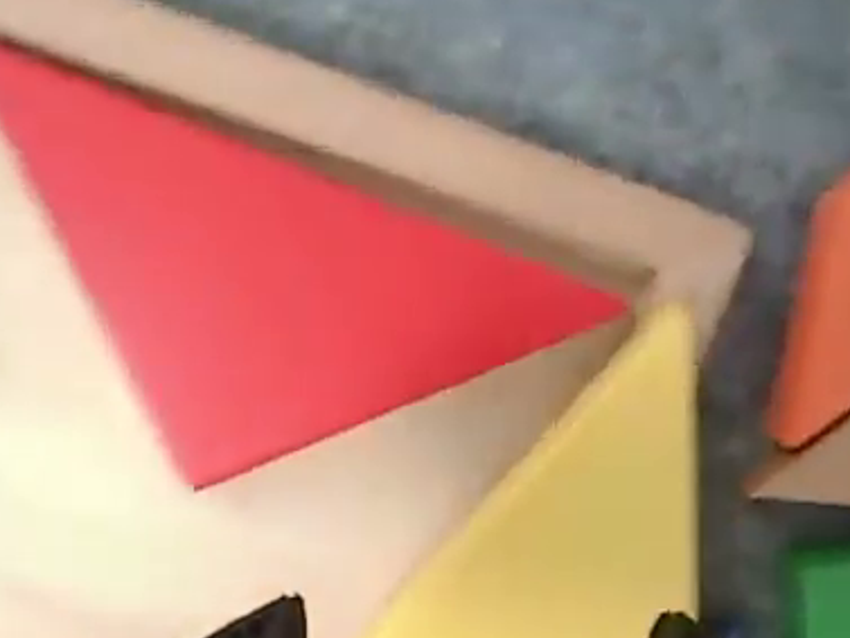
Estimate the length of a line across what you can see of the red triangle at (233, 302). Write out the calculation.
True span ≈ 4.6 cm
Endpoints: (169, 456), (294, 159)
Span in pixels = √((294 − 169)² + (456 − 159)²) = 322 px
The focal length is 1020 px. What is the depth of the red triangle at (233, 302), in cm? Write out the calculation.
Distance from the camera = focal length × true span ÷ span in pixels = 1020 × 4.6 ÷ 322 = 14.6 cm
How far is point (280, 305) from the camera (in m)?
0.144
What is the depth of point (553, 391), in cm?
15.3
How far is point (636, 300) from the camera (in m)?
0.147
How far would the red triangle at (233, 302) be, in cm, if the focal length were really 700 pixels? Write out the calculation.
Distance from the camera = focal length × true span ÷ span in pixels = 700 × 4.6 ÷ 322 = 10.0 cm
